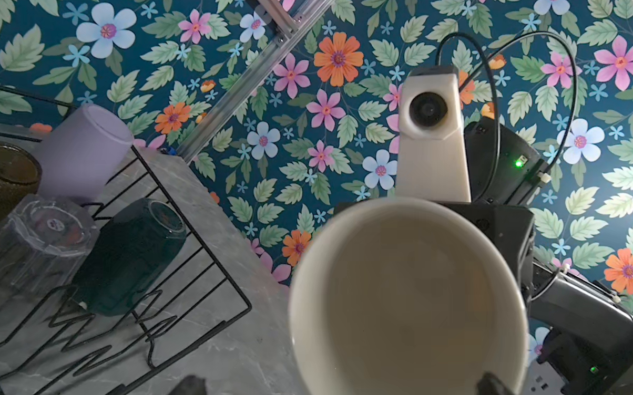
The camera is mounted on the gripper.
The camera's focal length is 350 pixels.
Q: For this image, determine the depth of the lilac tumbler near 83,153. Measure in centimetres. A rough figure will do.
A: 40 cm
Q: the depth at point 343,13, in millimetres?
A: 841 mm
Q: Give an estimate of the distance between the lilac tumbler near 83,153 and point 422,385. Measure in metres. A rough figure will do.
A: 0.41 m
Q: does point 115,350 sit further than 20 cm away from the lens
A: yes
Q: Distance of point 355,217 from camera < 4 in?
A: no
